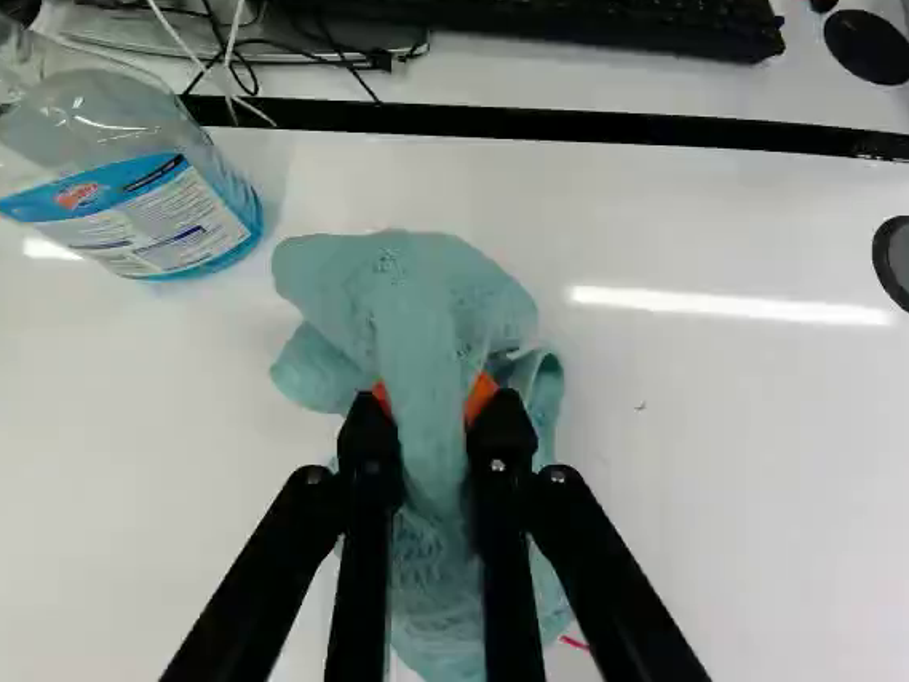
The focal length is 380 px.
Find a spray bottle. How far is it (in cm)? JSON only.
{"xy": [170, 219], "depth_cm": 22.3}
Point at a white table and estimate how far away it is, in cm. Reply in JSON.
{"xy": [770, 475], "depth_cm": 25.3}
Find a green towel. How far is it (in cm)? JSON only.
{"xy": [412, 289], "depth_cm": 12.7}
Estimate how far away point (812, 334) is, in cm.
27.6
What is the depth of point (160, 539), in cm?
24.5
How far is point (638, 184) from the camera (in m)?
0.307
